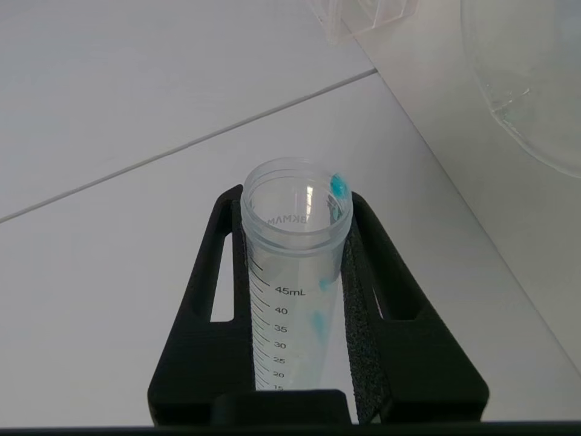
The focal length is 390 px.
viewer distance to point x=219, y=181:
39 centimeters
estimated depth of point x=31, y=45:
48 centimeters
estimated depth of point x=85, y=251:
38 centimeters
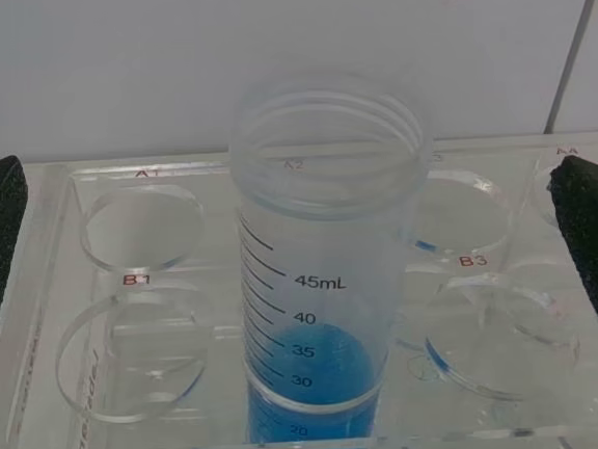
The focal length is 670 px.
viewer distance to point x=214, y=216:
26 centimeters
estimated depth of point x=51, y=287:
24 centimeters
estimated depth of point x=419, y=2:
26 centimeters
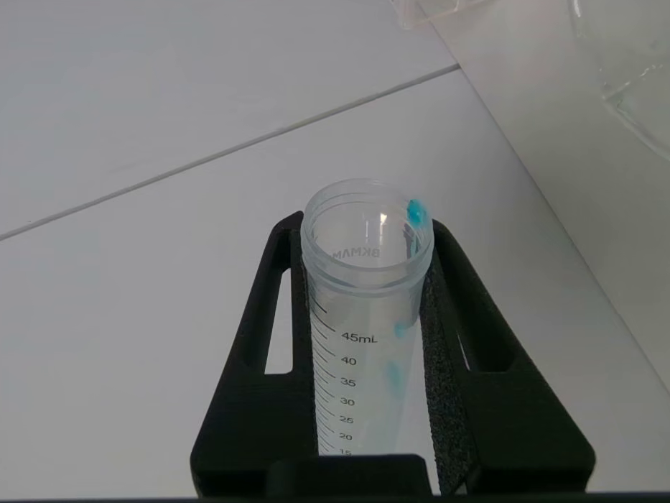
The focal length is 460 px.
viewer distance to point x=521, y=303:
34 centimeters
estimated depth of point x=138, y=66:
45 centimeters
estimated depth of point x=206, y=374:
34 centimeters
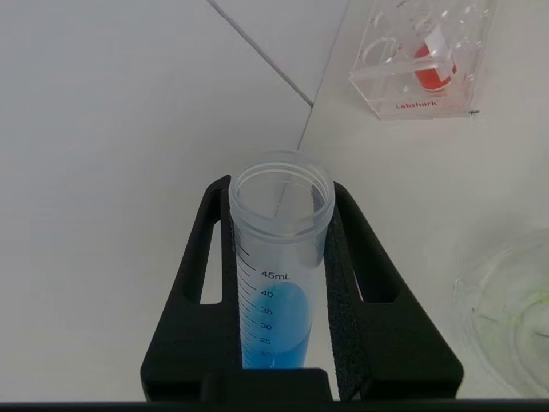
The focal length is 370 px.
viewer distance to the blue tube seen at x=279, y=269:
11 centimeters
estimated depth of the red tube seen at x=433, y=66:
30 centimeters
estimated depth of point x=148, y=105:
30 centimeters
